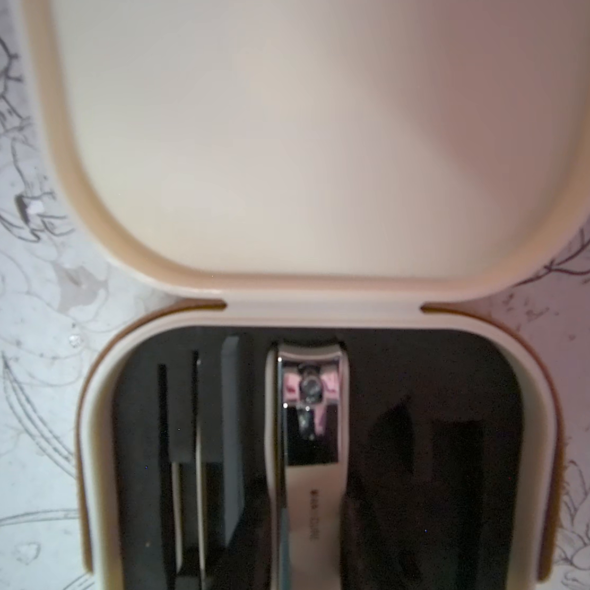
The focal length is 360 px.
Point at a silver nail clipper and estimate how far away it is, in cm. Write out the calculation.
Location: (308, 374)
Endpoints: (268, 483), (346, 483)
Span in pixels = 346 - 268 = 78 px
True span ≈ 1.9 cm
Depth = focal length * true span / span in pixels = 360 * 1.9 / 78 = 8.8 cm
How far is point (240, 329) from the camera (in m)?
0.089
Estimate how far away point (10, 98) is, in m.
0.086
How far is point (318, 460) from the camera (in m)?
0.085
